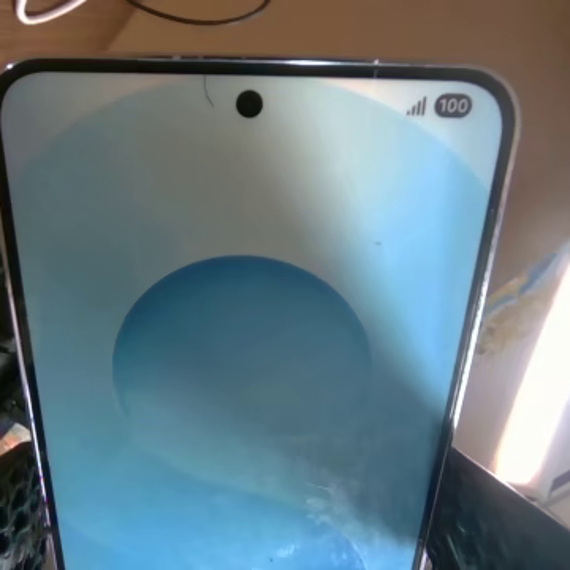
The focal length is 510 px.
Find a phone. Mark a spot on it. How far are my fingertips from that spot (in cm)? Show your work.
Where the fingertips would meet: pixel (234, 468), depth ≈ 9.5 cm
Phone: pixel (247, 200), depth ≈ 7.4 cm
Ahead = object depth - fingertip depth = 7.4 - 9.5 = -2.1 cm
Right of the fingertips ≈ 0.2 cm
Down from the fingertips ≈ -4.6 cm
Distance = sqrt(ahead^2 + right^2 + down^2) = sqrt((-2.1)^2 + 0.2^2 + (-4.6)^2) = 5.1 cm
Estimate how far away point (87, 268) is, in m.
0.077
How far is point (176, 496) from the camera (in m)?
0.091
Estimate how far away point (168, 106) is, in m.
0.070
